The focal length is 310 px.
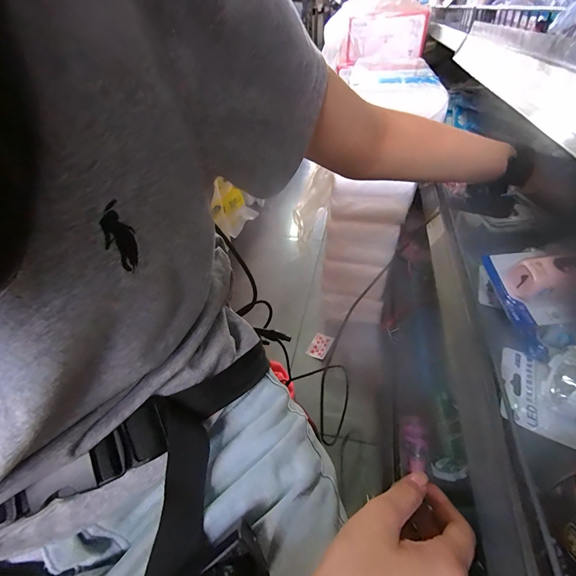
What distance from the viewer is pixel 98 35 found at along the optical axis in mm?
107

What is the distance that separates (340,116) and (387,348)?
533 mm

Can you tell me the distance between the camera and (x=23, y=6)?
91 millimetres

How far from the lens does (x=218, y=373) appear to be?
266mm

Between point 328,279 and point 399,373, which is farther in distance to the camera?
point 328,279

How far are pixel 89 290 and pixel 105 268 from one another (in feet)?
0.035

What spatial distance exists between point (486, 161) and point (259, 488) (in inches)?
15.70

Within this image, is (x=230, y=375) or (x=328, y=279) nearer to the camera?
(x=230, y=375)

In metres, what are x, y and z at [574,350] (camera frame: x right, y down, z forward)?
(0.263, 0.057, 0.283)

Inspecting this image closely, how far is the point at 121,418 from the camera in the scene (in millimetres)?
197

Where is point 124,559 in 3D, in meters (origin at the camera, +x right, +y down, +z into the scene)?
(-0.106, 0.177, 0.201)

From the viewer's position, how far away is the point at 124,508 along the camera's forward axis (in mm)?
201

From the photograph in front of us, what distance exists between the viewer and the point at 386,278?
826 millimetres

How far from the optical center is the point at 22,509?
181mm

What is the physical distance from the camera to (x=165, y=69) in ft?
0.427

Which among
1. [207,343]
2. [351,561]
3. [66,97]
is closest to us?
[66,97]

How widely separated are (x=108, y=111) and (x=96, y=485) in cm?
20.6

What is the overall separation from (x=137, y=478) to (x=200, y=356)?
0.293ft

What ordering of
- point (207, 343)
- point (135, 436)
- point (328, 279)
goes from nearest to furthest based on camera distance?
point (135, 436), point (207, 343), point (328, 279)

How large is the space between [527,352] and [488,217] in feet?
0.636

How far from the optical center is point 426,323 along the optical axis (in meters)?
0.667

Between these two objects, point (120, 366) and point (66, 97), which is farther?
point (120, 366)

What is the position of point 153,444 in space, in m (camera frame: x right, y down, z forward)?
(-0.091, 0.107, 0.210)
